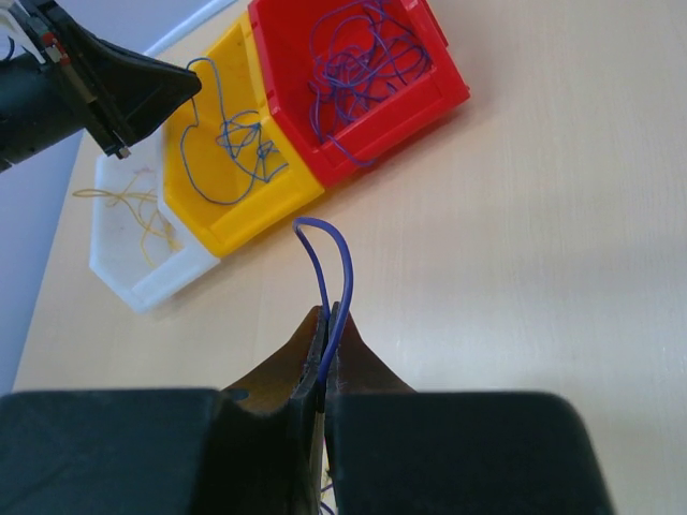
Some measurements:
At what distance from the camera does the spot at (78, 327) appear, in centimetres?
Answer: Roughly 54.9 centimeters.
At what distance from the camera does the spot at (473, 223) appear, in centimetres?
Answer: Roughly 27.3 centimeters.
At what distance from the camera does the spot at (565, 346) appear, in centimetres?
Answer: Roughly 22.4 centimeters.
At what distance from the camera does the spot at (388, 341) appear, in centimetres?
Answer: Roughly 28.5 centimeters.
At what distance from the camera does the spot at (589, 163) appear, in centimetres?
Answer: Roughly 24.3 centimeters.
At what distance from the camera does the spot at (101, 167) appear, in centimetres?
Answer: Roughly 45.2 centimeters.
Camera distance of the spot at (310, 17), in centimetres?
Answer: It's 37.1 centimeters away.
